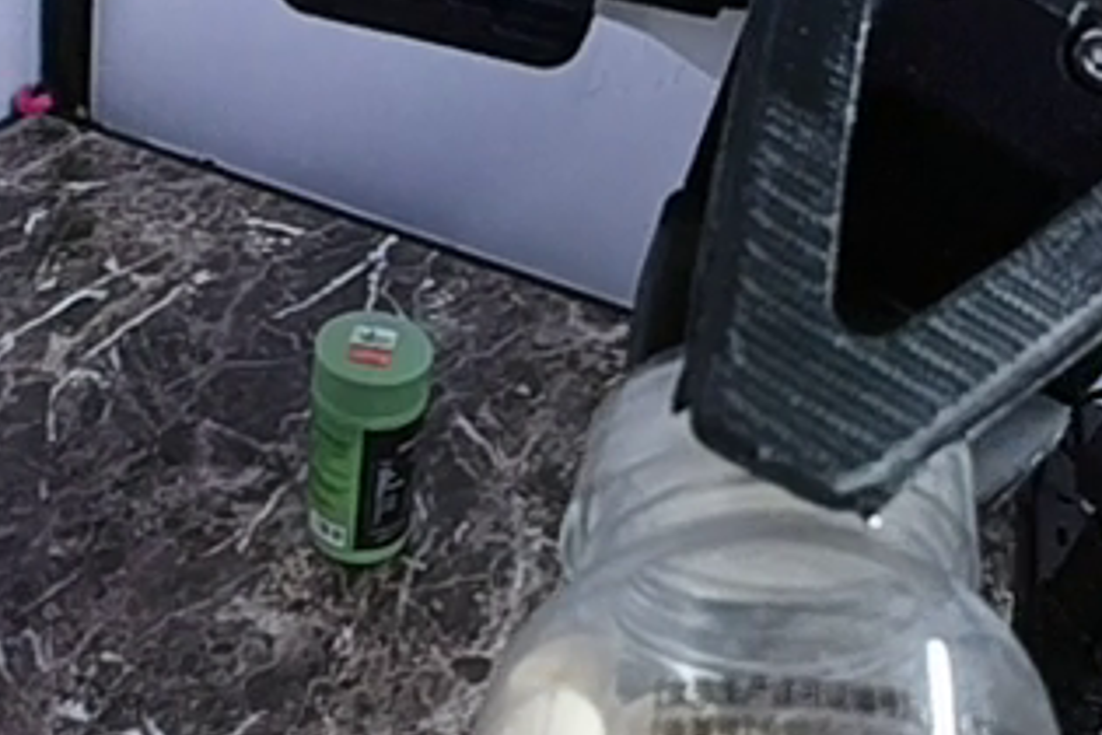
If the camera had to dodge the round lid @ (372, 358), which way should it dodge, right or left? -> right
If the round lid gets towed away from the middle of the image, which side goes first, left or right? -> left
